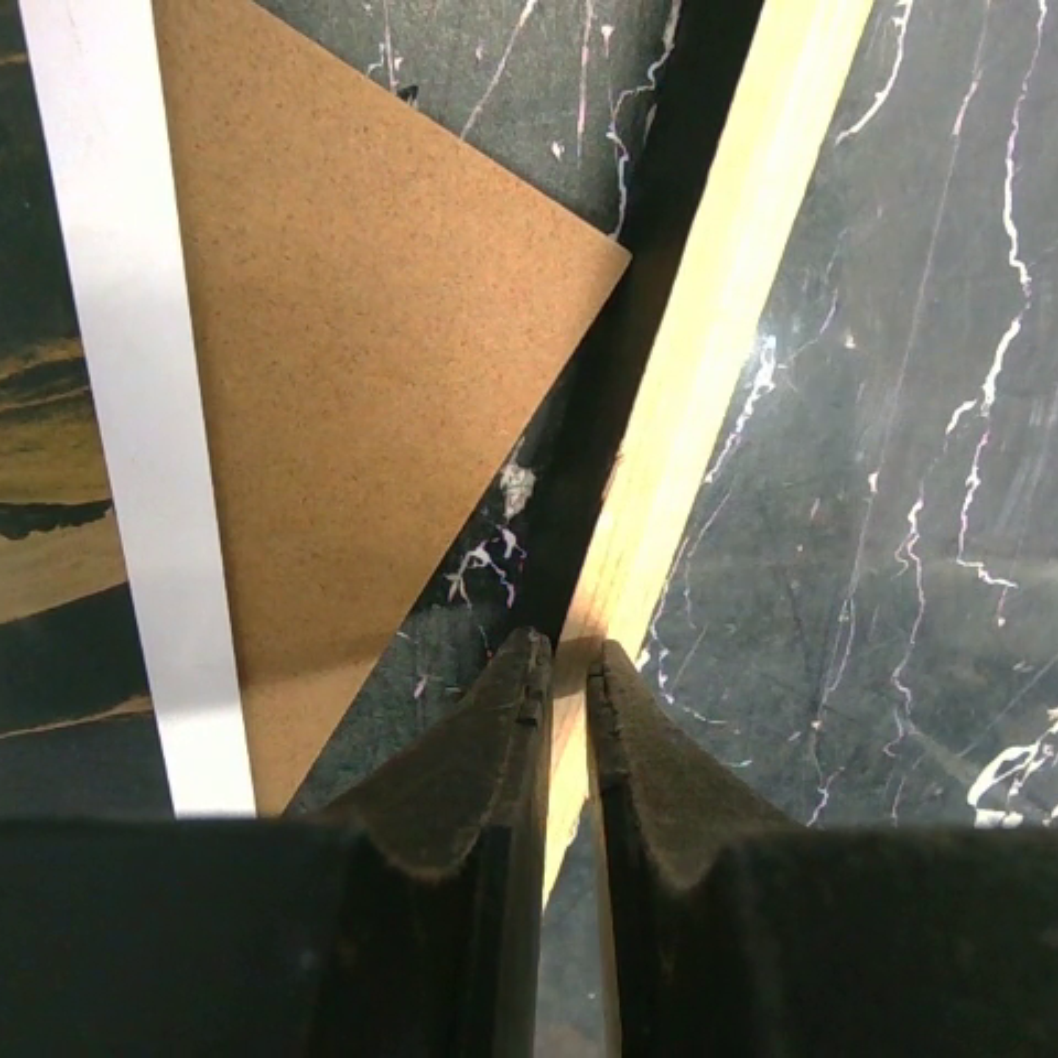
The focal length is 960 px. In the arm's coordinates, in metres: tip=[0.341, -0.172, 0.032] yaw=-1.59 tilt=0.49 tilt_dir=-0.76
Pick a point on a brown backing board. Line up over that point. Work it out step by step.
Brown backing board: at (402, 285)
Going straight down, the gripper lands at: (536, 597)
Offset right in the picture: about -0.018 m
Offset up in the picture: about 0.057 m
Picture right, in the arm's axes = (cos(yaw), sin(yaw)) = (cos(-1.59), sin(-1.59)) = (-0.019, -1.000)
Picture up, in the arm's axes = (-sin(yaw), cos(yaw)) = (1.000, -0.019)
Move = offset right * picture right + offset up * picture up = -0.018 * (-0.019, -1.000) + 0.057 * (1.000, -0.019) = (0.057, 0.017) m
Target = tip + move = (0.341, -0.172) + (0.057, 0.017) = (0.398, -0.155) m
Distance to move = sqrt(0.057^2 + 0.017^2) = 0.059 m
Lined up before the move (within 0.02 m)? 0.059 >= 0.02, so no
